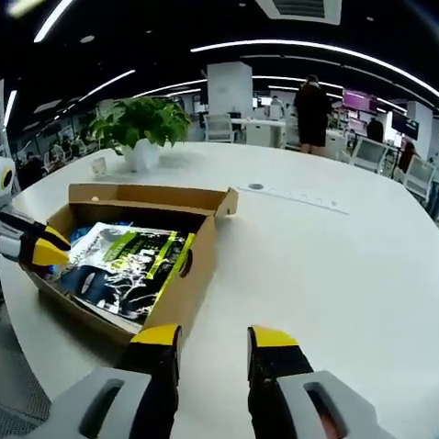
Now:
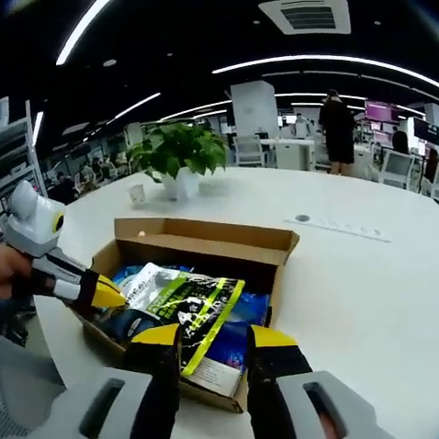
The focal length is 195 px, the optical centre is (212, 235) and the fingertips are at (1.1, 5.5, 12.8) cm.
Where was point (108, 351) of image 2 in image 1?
[61, 309]
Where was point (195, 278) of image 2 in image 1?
[145, 232]
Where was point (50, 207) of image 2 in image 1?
out of view
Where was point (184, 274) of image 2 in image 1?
[133, 229]
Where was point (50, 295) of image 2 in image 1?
out of view
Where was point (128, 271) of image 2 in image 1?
[79, 233]
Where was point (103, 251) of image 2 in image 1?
[57, 214]
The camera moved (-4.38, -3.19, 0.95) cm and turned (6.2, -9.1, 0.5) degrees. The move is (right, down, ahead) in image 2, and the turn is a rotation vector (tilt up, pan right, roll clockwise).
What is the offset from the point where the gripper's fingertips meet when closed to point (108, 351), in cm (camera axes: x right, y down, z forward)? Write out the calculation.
In image 1: (61, 309)
Lens distortion: too large to triangulate
Depth by eye ≈ 22.0 cm
Right of the camera ≈ -15.2 cm
Down from the camera ≈ 17.0 cm
From the fingertips = (right, down, depth) - fingertips = (-15.2, 17.0, 22.0) - (1.1, 5.5, 12.8) = (-16.3, 11.5, 9.2) cm
Between the fingers? no
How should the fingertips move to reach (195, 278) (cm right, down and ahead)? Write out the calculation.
In image 1: (145, 232)
Lens distortion: too large to triangulate
Depth by eye ≈ 23.6 cm
Right of the camera = (x - centre x) * depth / focal length = (195 - 212) * 23.6 / 195 = -2.1 cm
Down from the camera = (y - centre y) * depth / focal length = (278 - 235) * 23.6 / 195 = 5.2 cm
From the fingertips = (right, down, depth) - fingertips = (-2.1, 5.2, 23.6) - (1.1, 5.5, 12.8) = (-3.2, -0.3, 10.8) cm
Between the fingers? no
